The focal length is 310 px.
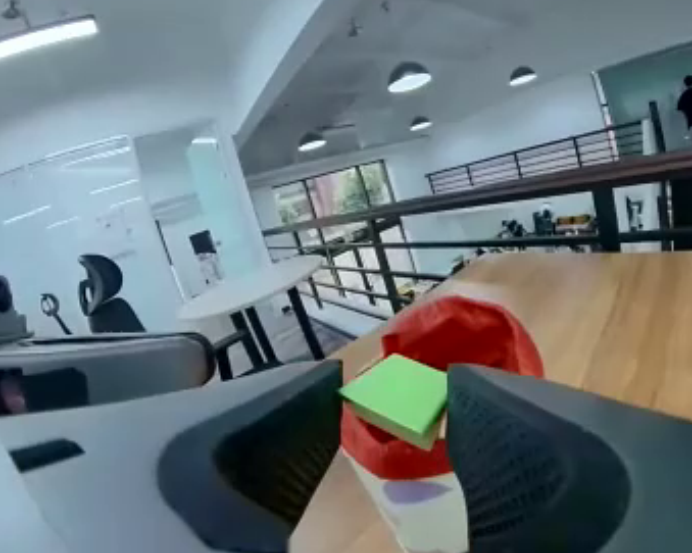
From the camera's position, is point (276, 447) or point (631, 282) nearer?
point (276, 447)

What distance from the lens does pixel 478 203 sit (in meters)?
1.142

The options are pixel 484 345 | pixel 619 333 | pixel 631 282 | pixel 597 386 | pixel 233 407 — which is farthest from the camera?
pixel 631 282

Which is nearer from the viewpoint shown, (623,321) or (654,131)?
(623,321)

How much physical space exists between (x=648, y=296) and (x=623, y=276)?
4.69 inches

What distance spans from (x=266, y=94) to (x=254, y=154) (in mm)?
3739

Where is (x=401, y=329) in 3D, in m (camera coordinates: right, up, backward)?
(0.055, -0.055, -0.313)

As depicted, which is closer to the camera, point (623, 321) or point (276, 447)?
point (276, 447)

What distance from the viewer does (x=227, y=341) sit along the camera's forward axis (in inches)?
59.76

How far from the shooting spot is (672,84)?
293.7cm

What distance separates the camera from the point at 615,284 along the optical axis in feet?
1.845

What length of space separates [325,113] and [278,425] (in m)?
7.181

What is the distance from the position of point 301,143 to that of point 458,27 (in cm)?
365.7

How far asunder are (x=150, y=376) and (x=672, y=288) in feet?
2.702

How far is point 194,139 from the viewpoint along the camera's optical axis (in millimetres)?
3628

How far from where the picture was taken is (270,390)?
8.2cm

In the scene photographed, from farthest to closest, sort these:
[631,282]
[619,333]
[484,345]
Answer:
[631,282] > [619,333] > [484,345]

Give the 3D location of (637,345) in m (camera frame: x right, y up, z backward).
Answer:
(0.483, -0.143, -0.388)

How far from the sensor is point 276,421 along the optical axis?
0.252ft

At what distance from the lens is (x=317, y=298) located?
330.3cm

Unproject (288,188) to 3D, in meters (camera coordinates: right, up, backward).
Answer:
(-1.324, 1.942, -6.773)

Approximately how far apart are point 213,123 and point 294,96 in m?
3.071

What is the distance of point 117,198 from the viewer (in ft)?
9.332
